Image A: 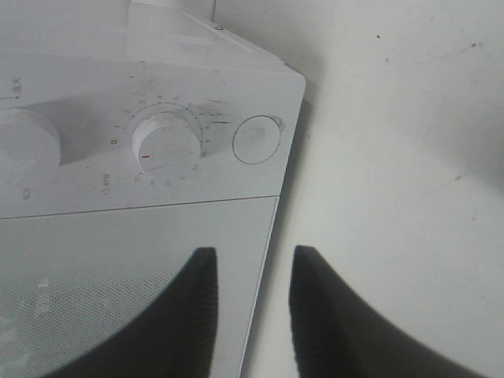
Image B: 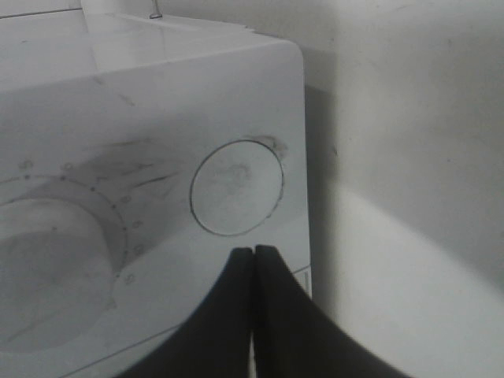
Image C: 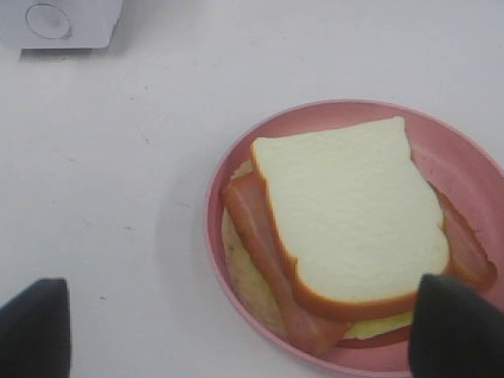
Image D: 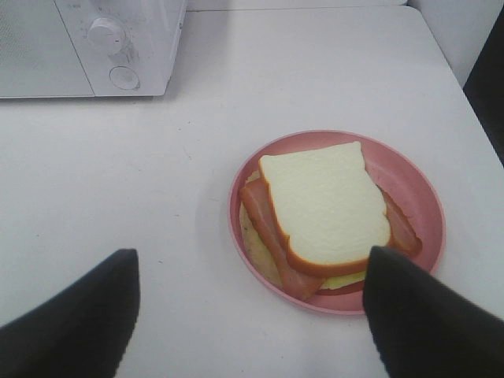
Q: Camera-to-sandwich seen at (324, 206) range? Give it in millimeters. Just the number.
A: 362
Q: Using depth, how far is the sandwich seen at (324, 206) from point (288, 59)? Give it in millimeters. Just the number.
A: 310
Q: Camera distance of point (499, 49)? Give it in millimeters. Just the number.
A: 537
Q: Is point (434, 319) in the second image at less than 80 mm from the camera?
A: nope
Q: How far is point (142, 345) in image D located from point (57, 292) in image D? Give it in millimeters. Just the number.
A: 101
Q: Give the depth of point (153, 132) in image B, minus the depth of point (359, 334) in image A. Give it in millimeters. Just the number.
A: 43
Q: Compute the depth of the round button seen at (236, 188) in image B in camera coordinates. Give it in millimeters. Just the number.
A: 135
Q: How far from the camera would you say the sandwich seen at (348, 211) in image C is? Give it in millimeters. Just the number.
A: 366
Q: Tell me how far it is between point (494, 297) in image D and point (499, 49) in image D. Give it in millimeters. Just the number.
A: 352
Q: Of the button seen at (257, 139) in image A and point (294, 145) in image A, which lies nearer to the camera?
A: button seen at (257, 139) in image A
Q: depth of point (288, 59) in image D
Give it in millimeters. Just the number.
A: 596
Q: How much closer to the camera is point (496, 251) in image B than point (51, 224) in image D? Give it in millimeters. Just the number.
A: 314
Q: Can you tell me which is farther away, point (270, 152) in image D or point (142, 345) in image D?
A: point (270, 152) in image D
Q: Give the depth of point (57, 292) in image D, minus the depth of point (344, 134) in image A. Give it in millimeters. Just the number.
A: 118
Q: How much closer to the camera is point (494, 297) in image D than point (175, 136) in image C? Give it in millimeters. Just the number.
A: 113
